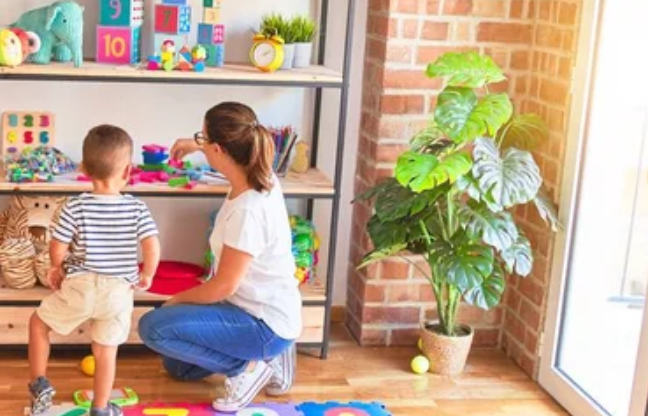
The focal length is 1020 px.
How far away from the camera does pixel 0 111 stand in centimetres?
355

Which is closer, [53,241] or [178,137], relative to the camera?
[53,241]

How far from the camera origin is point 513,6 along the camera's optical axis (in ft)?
11.9

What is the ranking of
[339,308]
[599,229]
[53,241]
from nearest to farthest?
1. [53,241]
2. [599,229]
3. [339,308]

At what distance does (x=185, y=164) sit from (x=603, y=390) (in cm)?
158

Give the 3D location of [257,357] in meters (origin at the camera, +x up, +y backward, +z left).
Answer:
(-0.46, -3.15, 0.21)

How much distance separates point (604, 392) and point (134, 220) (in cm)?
158

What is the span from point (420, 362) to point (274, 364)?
0.57 meters

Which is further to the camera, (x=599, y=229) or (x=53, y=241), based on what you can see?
(x=599, y=229)

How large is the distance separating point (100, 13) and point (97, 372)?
4.05 ft

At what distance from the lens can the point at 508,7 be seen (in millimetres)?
3620

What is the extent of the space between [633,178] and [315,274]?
117 centimetres

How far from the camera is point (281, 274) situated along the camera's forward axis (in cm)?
313

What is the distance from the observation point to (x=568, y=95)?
3410 mm

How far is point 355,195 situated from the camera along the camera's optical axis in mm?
3912

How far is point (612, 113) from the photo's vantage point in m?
3.29

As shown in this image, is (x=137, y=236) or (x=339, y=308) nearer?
(x=137, y=236)

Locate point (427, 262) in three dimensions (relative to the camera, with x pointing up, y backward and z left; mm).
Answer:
(-182, -3484, -346)

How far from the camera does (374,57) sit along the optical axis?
370cm

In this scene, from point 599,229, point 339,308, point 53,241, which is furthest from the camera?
point 339,308

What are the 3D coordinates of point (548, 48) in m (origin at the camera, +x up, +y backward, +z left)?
(0.55, -3.54, -0.76)

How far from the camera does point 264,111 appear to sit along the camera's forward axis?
3.78m

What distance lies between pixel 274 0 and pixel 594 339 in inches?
63.0
